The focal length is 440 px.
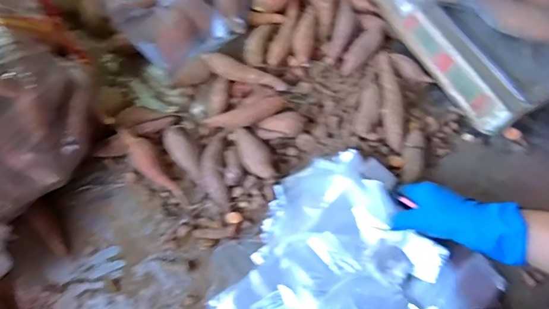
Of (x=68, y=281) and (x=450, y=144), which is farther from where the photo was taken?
(x=450, y=144)

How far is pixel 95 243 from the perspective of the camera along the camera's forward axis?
23.47 inches

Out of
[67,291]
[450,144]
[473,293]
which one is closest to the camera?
[473,293]

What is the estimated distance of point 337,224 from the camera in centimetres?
55.5

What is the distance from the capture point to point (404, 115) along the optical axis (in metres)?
0.634

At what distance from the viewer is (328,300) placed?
52.3 cm

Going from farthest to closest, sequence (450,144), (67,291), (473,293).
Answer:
(450,144) → (67,291) → (473,293)

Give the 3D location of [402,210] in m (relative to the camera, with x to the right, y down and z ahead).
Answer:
(0.158, 0.069, 0.536)

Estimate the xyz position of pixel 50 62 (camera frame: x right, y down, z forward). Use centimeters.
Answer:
(-26.7, -11.0, 52.1)

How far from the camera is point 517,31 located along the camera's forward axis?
57.3 cm

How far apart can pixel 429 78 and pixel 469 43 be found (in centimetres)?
8.6

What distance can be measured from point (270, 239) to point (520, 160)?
37.6cm

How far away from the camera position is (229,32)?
27.44 inches

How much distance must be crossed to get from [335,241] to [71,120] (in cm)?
36.1

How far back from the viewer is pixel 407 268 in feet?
1.777

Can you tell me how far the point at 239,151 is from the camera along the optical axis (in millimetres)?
619

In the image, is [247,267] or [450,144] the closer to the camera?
[247,267]

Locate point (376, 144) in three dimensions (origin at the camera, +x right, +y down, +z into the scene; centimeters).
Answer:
(14.6, -1.5, 61.9)

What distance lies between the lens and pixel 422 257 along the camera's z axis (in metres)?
0.540

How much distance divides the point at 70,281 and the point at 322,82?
0.457 meters

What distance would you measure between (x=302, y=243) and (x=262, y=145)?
150mm

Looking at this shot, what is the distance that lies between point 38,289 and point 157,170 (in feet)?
0.698

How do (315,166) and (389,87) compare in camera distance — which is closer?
(315,166)
